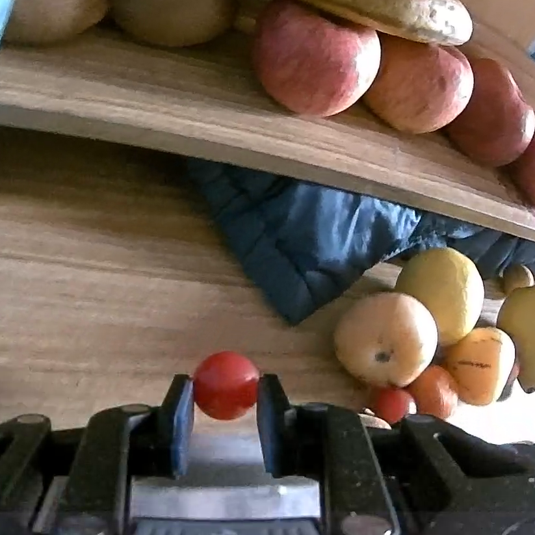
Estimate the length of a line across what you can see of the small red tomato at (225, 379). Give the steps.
Physical span ~ 2.0 cm
Opposite edges: (219, 421), (230, 351)
Apparent span = sqrt((230 - 219)**2 + (421 - 351)**2) = 71 px
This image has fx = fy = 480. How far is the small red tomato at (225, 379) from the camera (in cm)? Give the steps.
Distance = focal length * physical span / apparent span = 480 * 2.0 / 71 = 13.5 cm
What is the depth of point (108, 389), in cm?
19.4
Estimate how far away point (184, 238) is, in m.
0.250
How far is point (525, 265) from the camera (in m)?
0.340
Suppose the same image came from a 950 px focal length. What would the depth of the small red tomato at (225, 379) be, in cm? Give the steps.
Distance = focal length * physical span / apparent span = 950 * 2.0 / 71 = 26.8 cm
